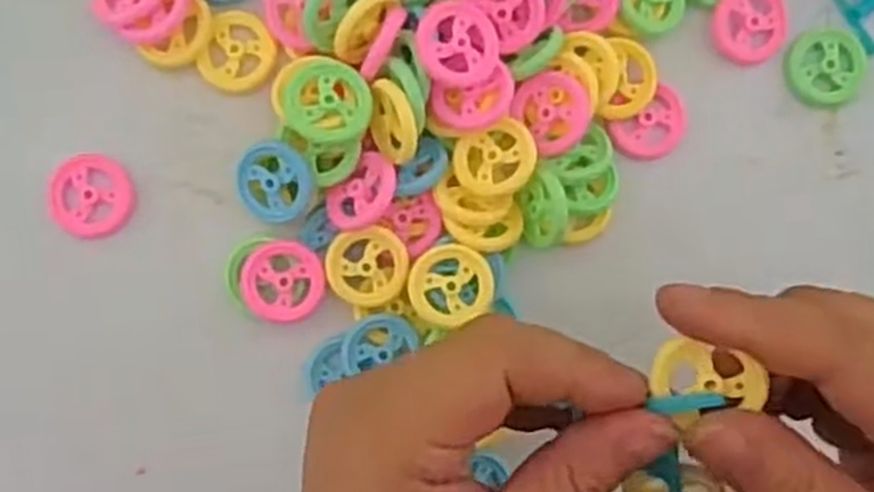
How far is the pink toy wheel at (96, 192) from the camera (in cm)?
34.4
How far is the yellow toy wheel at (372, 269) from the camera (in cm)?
33.9
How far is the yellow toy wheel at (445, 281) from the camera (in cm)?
33.7
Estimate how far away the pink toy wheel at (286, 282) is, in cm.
34.3
